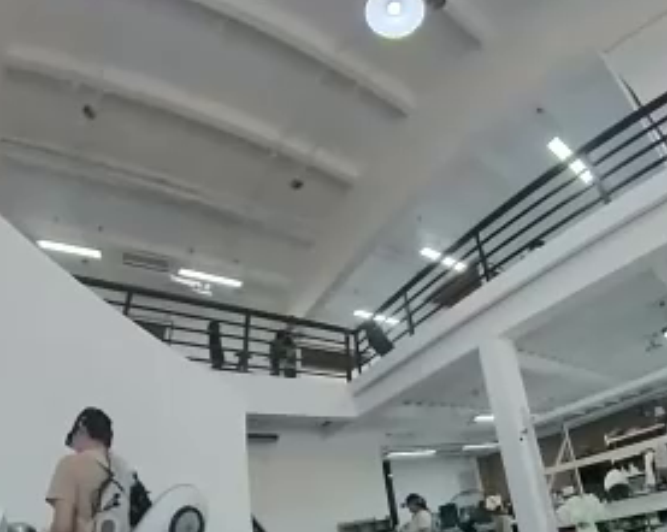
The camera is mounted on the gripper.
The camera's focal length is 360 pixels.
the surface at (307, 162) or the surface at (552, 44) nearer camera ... The surface at (552, 44).
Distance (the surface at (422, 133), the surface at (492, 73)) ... 1.30 meters.
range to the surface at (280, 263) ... 8.57 meters.
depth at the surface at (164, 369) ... 2.52 meters.
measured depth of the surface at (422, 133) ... 5.25 meters.
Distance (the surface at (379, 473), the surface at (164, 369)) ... 4.14 meters.
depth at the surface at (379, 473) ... 5.26 meters.
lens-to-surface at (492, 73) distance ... 4.26 meters.
